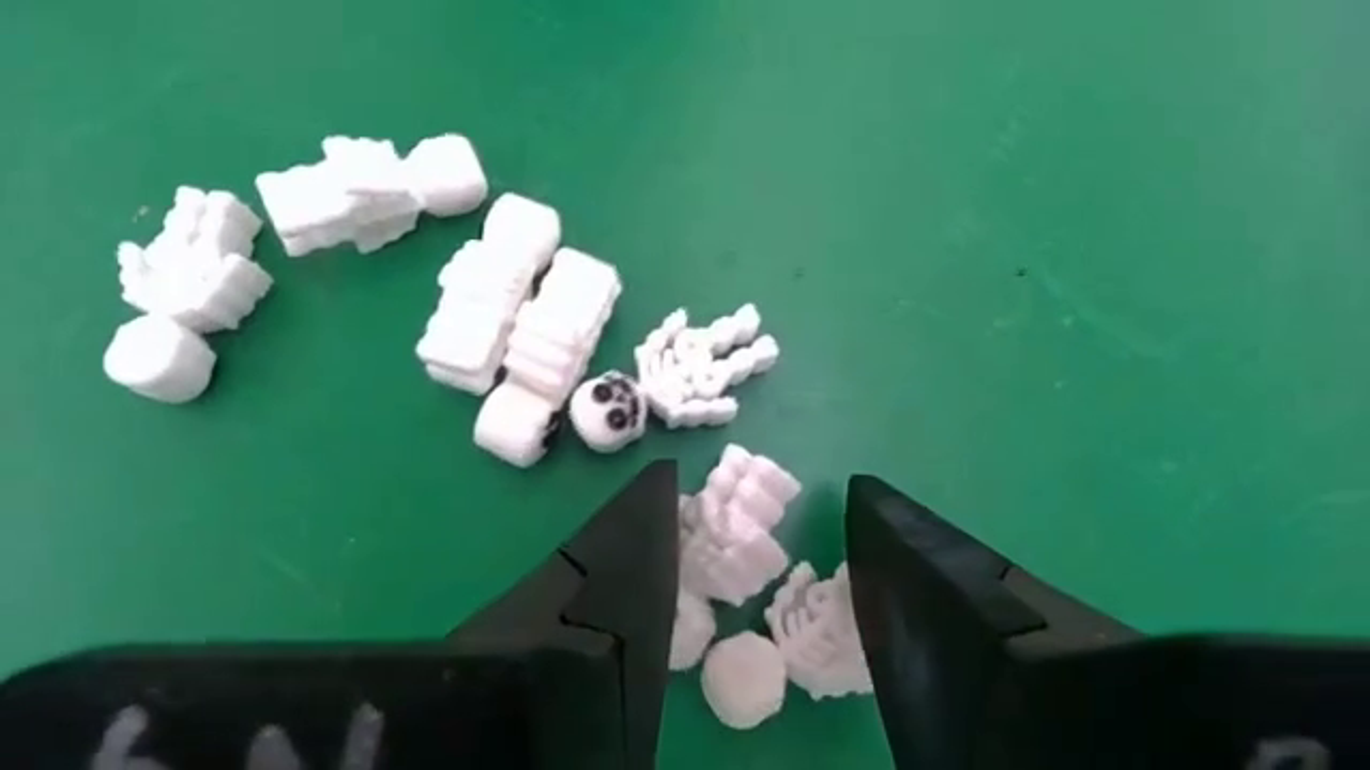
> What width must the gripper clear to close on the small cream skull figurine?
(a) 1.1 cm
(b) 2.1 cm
a
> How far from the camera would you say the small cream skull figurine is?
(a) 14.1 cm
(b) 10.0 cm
b
